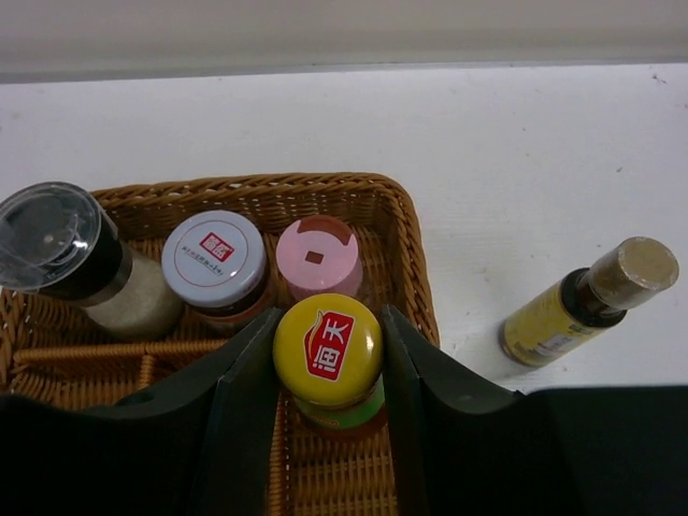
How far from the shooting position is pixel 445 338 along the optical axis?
33.4cm

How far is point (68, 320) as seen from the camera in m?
0.33

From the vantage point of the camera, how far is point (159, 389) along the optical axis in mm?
79

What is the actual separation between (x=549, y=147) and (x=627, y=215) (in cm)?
9.5

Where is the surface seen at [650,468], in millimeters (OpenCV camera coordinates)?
(22, 15, 30)

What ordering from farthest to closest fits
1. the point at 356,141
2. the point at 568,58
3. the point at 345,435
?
the point at 568,58 > the point at 356,141 > the point at 345,435

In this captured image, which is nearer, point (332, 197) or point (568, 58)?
point (332, 197)

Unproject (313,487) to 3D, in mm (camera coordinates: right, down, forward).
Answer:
(-22, 152, 284)

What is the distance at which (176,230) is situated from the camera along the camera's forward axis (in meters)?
0.26

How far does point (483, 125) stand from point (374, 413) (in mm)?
348

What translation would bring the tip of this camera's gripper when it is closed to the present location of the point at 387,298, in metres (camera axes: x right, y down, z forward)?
(0.038, 0.010, 0.188)

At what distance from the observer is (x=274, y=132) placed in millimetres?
424

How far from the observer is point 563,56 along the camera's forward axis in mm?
478

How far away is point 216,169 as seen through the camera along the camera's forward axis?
0.41 meters

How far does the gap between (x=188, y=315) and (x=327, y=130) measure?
0.22 meters

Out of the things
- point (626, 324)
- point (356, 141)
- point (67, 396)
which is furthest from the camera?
point (356, 141)

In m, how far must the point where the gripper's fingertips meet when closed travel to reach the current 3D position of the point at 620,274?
0.14

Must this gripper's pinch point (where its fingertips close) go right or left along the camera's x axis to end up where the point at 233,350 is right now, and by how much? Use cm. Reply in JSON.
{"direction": "left", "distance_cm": 2.2}

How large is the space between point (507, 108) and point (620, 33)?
0.17 m

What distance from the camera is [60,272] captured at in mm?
212

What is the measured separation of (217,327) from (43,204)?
121 mm

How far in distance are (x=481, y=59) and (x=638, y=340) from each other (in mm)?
337

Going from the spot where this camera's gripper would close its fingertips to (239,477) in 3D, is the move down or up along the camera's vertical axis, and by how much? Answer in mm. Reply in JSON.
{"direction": "down", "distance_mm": 25}

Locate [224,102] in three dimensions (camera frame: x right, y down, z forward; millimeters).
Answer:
(-128, -167, 442)

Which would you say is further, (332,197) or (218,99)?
(218,99)

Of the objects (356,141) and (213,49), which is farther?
(213,49)

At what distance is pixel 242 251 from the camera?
0.835ft
